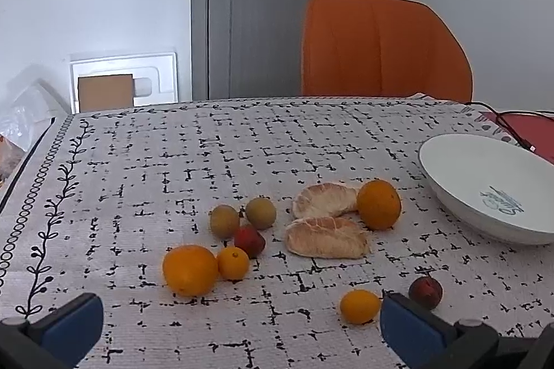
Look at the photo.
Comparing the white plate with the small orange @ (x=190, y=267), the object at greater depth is the white plate.
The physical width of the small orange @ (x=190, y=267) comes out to 1.5 inches.
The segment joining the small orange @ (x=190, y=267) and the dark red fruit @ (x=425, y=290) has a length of 6.4 inches.
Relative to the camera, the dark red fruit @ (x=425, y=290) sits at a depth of 10.6 inches.
